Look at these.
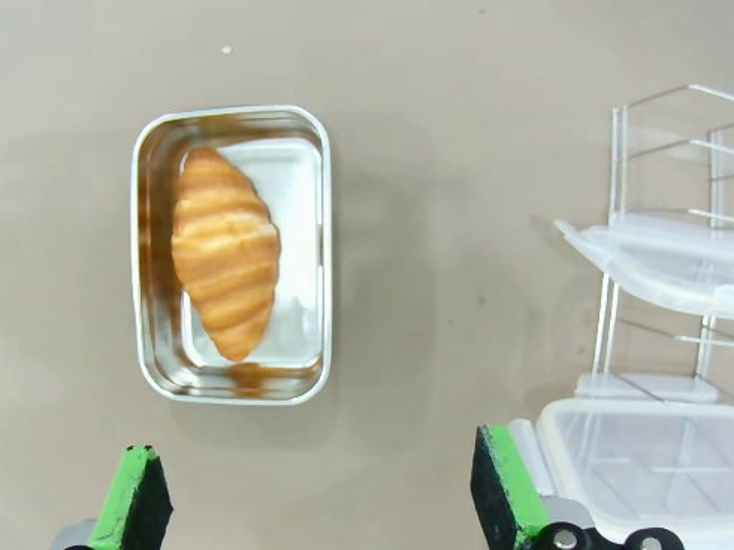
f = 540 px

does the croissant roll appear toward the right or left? left
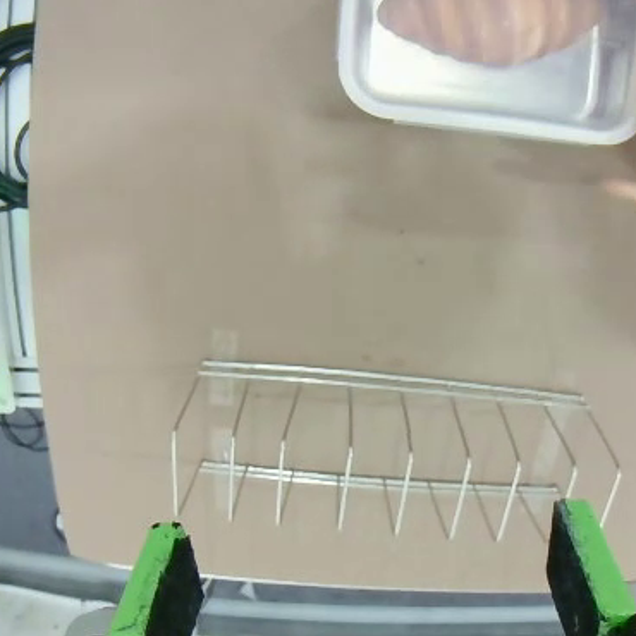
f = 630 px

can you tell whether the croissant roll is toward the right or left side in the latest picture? right
